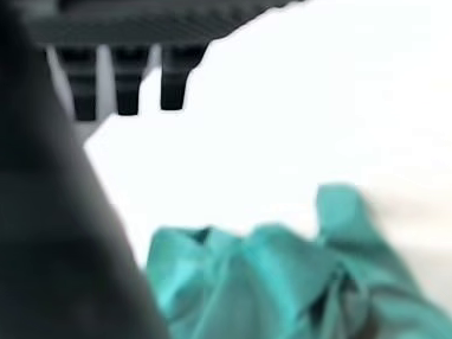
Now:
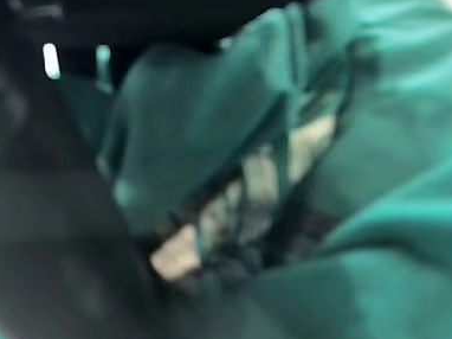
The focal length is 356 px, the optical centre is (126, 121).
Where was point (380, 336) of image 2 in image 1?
out of view
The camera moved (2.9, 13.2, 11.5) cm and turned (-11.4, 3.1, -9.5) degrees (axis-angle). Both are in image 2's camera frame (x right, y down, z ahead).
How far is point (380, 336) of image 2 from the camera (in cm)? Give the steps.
Same point in image 1: out of view, so can't triangulate
Depth ≈ 6.8 cm
